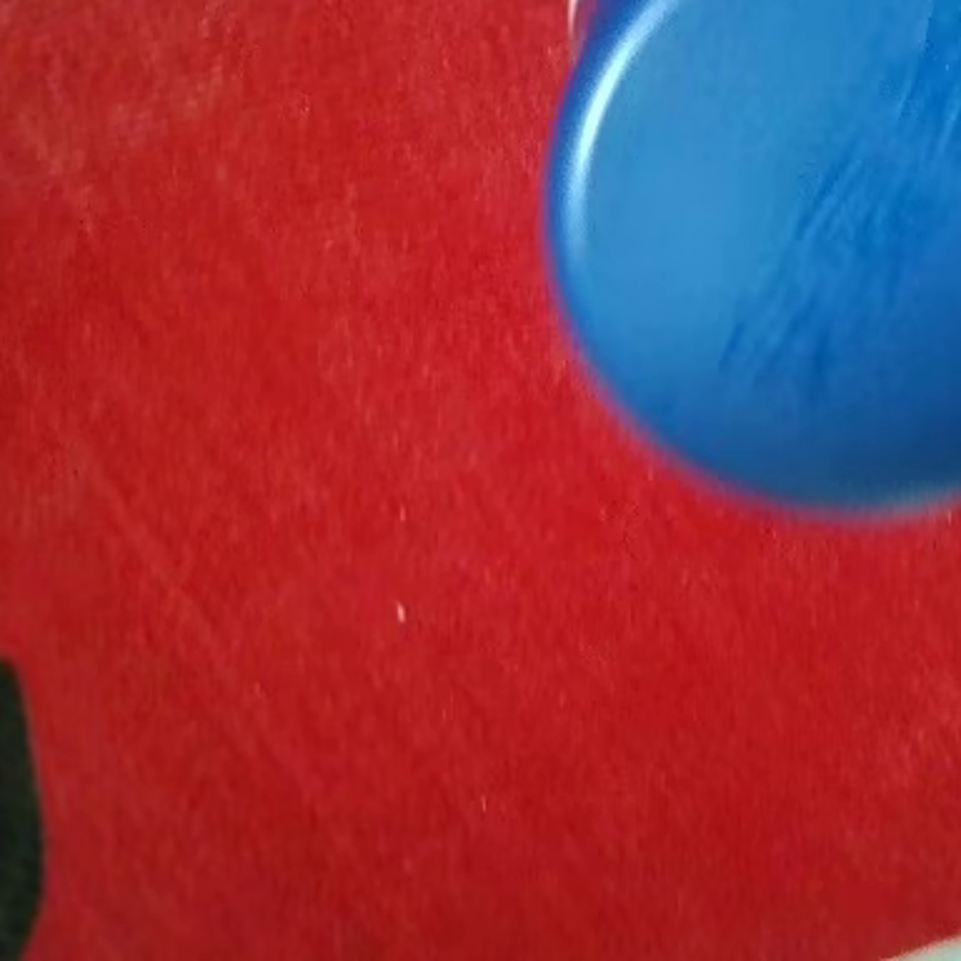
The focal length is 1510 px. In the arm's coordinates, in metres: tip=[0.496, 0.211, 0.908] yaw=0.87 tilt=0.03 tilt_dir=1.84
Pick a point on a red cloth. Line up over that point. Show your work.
Red cloth: pixel (201, 411)
Going straight down, the gripper lands at: (609, 176)
Gap right in the image ≈ -0.083 m
Gap up in the image ≈ -0.049 m
Image right, in the arm's axes = (cos(yaw), sin(yaw)) = (cos(0.87), sin(0.87)) = (0.645, 0.764)
Image up, in the arm's axes = (-sin(yaw), cos(yaw)) = (-0.764, 0.645)
Move = gap right × image right + gap up × image up = -0.083 × (0.645, 0.764) + (-0.049) × (-0.764, 0.645) = (-0.016, -0.095) m
New position = tip + move = (0.496, 0.211) + (-0.016, -0.095) = (0.480, 0.116) m
Length of the move = √((-0.016)² + (-0.095)²) = 0.096 m
Lined up to begin with (within 0.02 m)? 0.096 ≥ 0.02, so no
